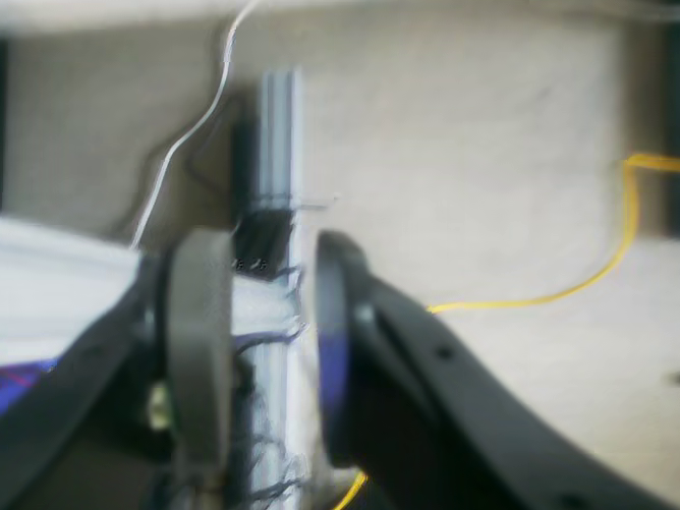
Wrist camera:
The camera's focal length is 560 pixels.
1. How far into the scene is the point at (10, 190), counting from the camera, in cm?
Looks like 98.5 centimetres.
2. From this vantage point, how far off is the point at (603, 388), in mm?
The point at (603, 388) sits about 931 millimetres away.
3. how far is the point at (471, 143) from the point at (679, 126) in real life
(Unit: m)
Straight line: 0.307 metres.
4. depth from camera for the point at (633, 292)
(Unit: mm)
940 millimetres or so.
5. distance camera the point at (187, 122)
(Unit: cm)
Around 97.6 centimetres.
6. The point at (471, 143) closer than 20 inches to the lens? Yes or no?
no
